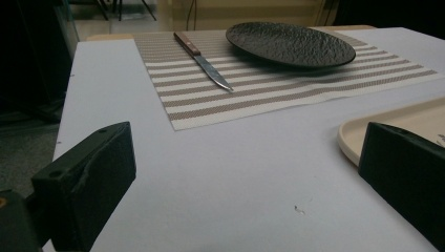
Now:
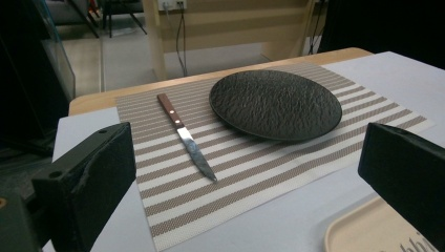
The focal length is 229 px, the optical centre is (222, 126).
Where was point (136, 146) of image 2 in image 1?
[154, 64]
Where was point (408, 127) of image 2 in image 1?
[420, 77]
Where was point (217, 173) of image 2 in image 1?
[233, 87]
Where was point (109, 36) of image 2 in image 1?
[119, 19]
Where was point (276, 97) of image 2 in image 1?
[290, 43]
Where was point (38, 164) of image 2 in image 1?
[43, 129]
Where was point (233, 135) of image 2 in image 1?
[248, 66]
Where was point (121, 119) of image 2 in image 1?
[138, 46]
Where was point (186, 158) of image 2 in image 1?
[202, 75]
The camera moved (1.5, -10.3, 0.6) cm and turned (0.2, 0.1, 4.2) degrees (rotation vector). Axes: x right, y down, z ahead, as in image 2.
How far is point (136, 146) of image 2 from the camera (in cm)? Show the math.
Same point in image 1: (154, 64)
Lens distortion: small
Corrected for the turn = (154, 64) rotated by (-0.2, -0.1, -4.2) degrees = (149, 70)
Parallax in y = 70 − 146 = -76 px
Pixels from centre = 70 − 126 = -56 px
Depth = (focal length × move down − pixels from centre × move ahead) ÷ parallax = (229 × (-10.3) − (-56) × 0.6) ÷ (-76) = (-2358.7 − (-33.6)) ÷ (-76) = -2325.1 ÷ (-76) = 30.6 cm
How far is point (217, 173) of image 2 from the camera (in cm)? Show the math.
Same point in image 1: (233, 87)
Lens distortion: small
Corrected for the turn = (233, 87) rotated by (-0.2, -0.1, -4.2) degrees = (230, 87)
Parallax in y = 87 − 173 = -86 px
Pixels from centre = 87 − 126 = -39 px
Depth = (focal length × move down − pixels from centre × move ahead) ÷ parallax = (229 × (-10.3) − (-39) × 0.6) ÷ (-86) = (-2358.7 − (-23.4)) ÷ (-86) = -2335.3 ÷ (-86) = 27.2 cm
